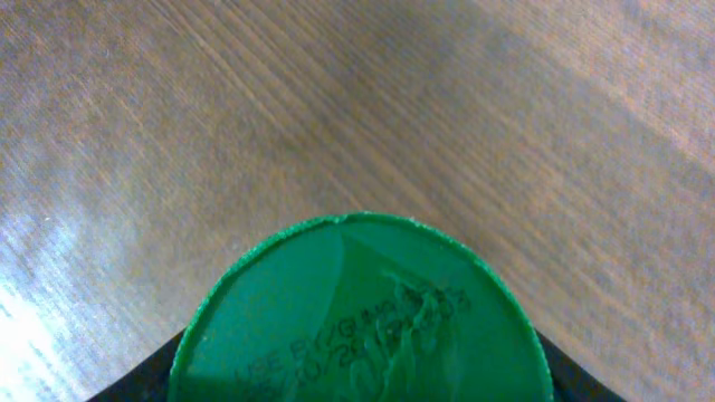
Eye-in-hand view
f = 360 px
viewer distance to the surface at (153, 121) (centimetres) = 17.4
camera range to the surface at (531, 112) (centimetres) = 15.4
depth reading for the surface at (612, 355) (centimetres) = 13.3
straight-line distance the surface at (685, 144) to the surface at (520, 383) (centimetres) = 14.5
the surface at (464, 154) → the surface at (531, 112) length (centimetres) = 3.4
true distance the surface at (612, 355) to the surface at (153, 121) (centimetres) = 21.9
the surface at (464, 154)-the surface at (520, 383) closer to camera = surface at (520, 383)
